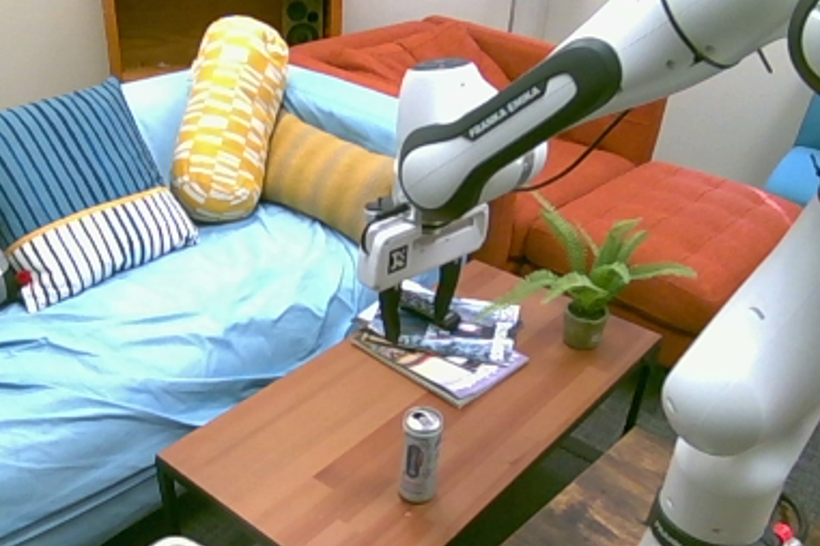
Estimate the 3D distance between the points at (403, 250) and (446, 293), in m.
0.132
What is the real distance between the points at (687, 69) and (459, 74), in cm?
26.1
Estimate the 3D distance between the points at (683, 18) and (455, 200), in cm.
25.3
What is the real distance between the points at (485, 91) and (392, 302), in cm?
27.5
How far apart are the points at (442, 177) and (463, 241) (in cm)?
25.6
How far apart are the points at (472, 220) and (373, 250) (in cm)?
16.5
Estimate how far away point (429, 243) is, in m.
1.039
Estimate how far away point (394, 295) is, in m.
1.051
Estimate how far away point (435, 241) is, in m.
1.046
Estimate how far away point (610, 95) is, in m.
0.727
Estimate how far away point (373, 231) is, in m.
0.984
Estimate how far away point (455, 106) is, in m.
0.919
